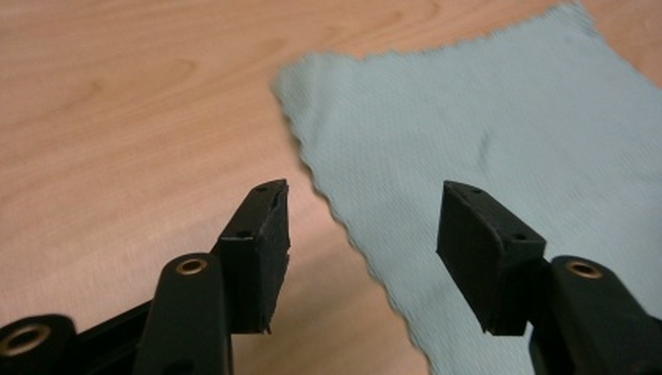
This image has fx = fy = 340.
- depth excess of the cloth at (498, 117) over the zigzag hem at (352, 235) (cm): 4.9
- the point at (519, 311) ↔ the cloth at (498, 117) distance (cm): 14.4
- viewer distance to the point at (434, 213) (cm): 15.0
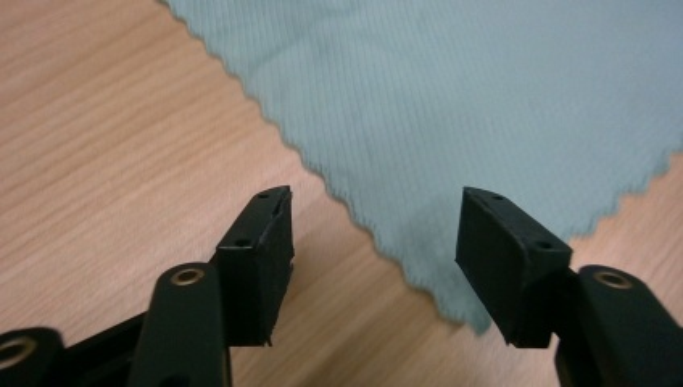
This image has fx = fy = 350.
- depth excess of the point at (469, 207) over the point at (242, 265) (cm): 2.1
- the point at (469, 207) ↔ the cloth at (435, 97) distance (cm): 6.5
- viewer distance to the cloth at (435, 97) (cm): 13.9
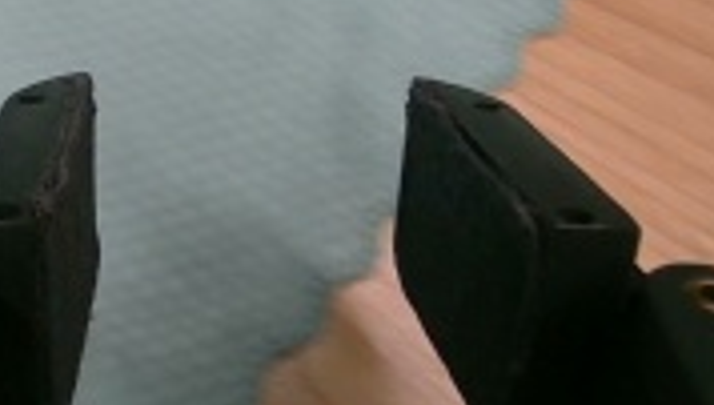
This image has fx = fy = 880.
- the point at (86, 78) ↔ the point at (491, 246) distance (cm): 4.7
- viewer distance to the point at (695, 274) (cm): 7.7
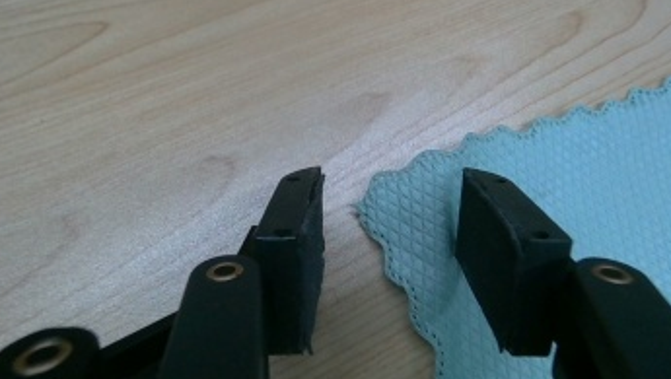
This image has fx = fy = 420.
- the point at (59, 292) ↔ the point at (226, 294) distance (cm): 6.7
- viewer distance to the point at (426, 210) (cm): 10.0
